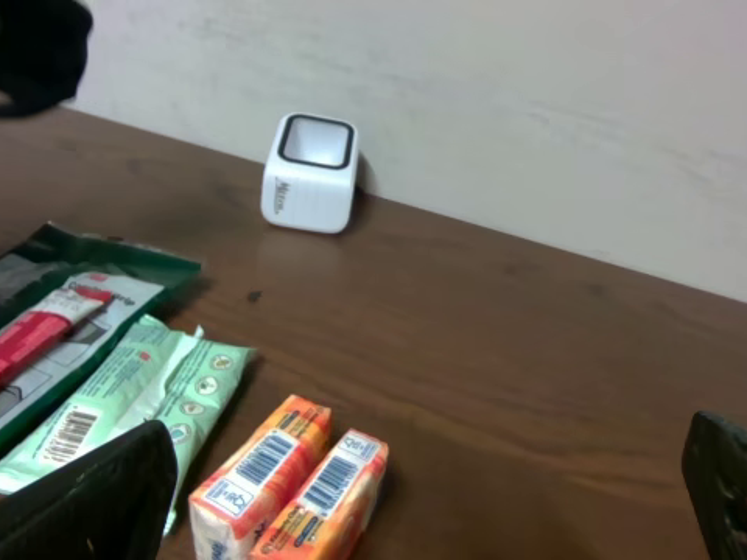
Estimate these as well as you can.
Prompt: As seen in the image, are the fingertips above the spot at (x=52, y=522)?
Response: Yes.

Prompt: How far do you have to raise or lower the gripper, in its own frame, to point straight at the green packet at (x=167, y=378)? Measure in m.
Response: Down by 0.099 m.

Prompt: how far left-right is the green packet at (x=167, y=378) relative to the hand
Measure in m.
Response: Left by 0.144 m.

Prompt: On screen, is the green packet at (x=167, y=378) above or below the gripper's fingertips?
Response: Above.

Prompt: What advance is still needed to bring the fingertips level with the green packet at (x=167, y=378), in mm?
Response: 163 mm.

